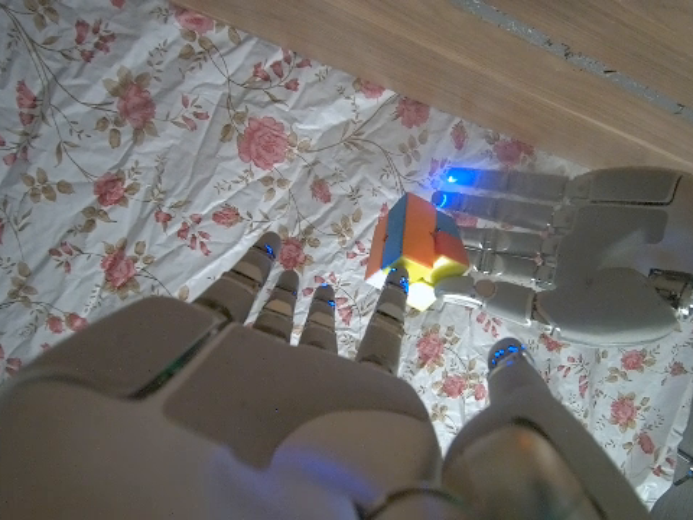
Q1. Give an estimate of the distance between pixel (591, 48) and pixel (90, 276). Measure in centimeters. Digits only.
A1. 73.5

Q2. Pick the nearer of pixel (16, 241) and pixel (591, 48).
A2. pixel (591, 48)

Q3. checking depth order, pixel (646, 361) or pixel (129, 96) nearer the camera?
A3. pixel (129, 96)

